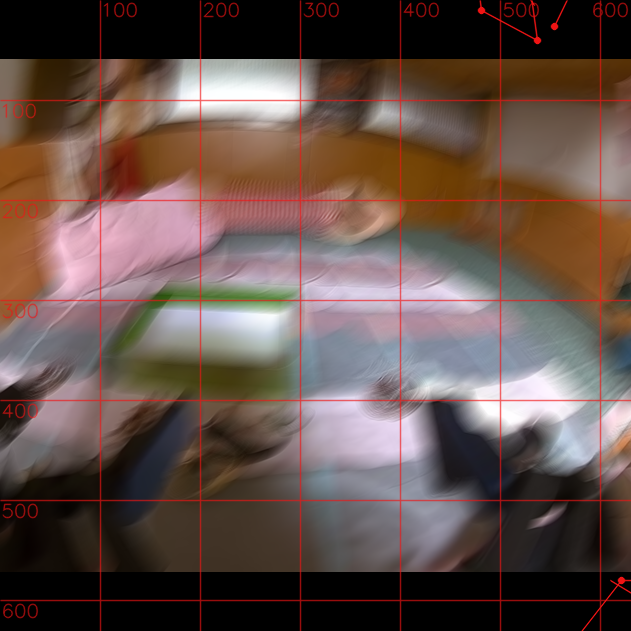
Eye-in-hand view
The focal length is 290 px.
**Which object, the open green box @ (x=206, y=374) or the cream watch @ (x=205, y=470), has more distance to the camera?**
open green box

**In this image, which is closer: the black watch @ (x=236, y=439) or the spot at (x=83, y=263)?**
black watch @ (x=236, y=439)

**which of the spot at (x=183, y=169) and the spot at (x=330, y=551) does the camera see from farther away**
spot at (x=183, y=169)

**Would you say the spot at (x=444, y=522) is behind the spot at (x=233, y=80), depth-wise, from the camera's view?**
Nope.

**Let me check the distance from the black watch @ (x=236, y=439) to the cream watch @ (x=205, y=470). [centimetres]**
6.3

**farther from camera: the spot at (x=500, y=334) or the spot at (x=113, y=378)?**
spot at (x=500, y=334)

